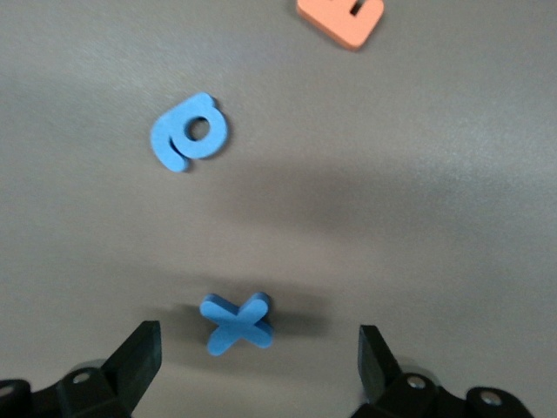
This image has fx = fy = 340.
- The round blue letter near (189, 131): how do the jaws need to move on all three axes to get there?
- 0.030 metres left, 0.099 metres up and 0.007 metres back
